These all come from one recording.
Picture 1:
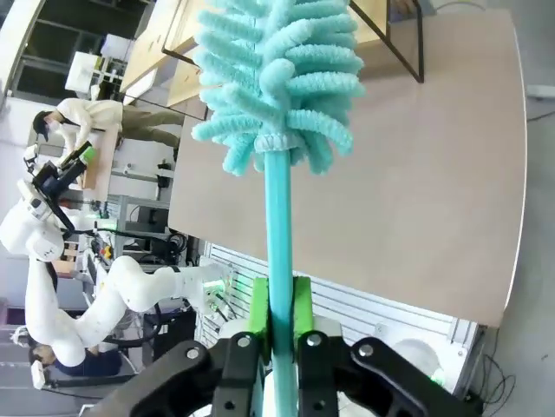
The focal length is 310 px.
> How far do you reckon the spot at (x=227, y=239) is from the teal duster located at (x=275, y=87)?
Just about 0.8 m.
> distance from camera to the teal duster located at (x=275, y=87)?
It's about 0.1 m away.
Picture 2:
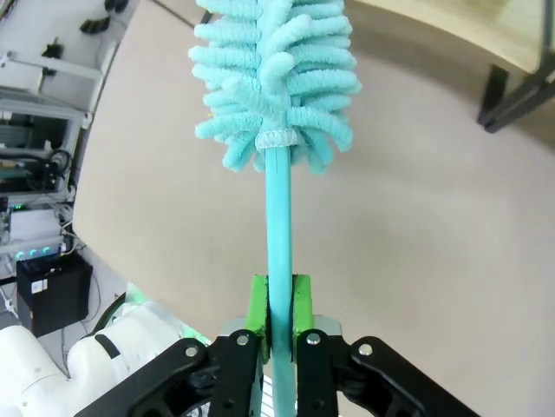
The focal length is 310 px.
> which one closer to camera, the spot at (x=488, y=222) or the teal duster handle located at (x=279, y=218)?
The teal duster handle located at (x=279, y=218) is closer.
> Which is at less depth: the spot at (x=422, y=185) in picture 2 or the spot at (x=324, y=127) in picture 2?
That's the spot at (x=324, y=127) in picture 2.
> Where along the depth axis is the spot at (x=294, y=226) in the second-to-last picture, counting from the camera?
0.7 m from the camera.
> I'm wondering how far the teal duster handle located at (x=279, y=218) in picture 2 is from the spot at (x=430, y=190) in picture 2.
roughly 0.3 m
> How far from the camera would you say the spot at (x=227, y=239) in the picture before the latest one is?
Somewhere near 0.9 m.
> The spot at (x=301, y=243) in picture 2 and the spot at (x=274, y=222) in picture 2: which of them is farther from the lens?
The farther one is the spot at (x=301, y=243) in picture 2.
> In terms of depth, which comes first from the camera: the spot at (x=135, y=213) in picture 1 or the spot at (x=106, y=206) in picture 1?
That's the spot at (x=106, y=206) in picture 1.
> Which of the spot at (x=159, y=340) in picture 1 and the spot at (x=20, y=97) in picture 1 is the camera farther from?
It's the spot at (x=20, y=97) in picture 1.
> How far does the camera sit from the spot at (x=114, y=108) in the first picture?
2.3 m from the camera.
